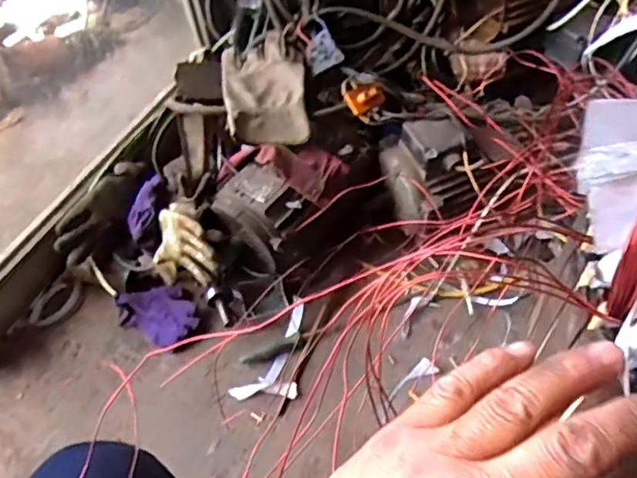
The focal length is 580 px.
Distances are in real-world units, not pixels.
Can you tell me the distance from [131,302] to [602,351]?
82.9 centimetres

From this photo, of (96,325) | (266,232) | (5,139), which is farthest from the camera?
(5,139)

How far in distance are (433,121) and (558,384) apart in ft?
2.305

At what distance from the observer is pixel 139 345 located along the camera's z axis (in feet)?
2.974

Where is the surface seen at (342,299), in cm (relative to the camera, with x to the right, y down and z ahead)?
(3.9, 9.7, 92.3)

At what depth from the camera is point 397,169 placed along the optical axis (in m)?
0.898

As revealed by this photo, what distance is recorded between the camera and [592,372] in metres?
0.218

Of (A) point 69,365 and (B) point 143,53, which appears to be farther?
(B) point 143,53

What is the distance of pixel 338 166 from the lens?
87.8 cm

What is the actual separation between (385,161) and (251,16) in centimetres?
37.9

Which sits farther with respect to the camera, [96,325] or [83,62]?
[83,62]

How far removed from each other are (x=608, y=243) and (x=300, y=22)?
2.661 feet

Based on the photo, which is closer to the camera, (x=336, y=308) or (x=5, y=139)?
(x=336, y=308)

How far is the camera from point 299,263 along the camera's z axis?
944 mm

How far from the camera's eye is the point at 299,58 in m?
0.928

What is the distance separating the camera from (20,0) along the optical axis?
1331mm

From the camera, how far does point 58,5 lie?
4.449 feet

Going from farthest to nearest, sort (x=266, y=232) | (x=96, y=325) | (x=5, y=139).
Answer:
1. (x=5, y=139)
2. (x=96, y=325)
3. (x=266, y=232)

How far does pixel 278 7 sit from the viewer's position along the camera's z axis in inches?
37.67

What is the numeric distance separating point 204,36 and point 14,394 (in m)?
0.699

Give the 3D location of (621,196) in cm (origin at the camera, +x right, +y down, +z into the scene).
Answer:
(12.8, -1.8, 24.4)

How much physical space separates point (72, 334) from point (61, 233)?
0.166 m

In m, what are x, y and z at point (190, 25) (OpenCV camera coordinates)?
(-0.237, -0.397, 1.068)
